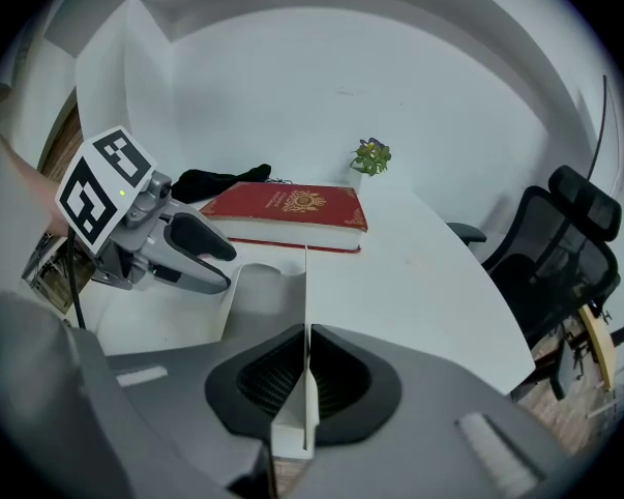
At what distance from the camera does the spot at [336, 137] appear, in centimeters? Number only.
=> 40.9
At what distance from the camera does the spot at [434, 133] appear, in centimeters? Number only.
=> 35.5
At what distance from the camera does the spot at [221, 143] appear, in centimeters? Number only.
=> 41.5
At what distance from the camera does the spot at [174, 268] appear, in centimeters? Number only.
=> 11.3
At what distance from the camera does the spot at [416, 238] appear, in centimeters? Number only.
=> 28.2
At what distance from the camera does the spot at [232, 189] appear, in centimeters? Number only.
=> 29.4
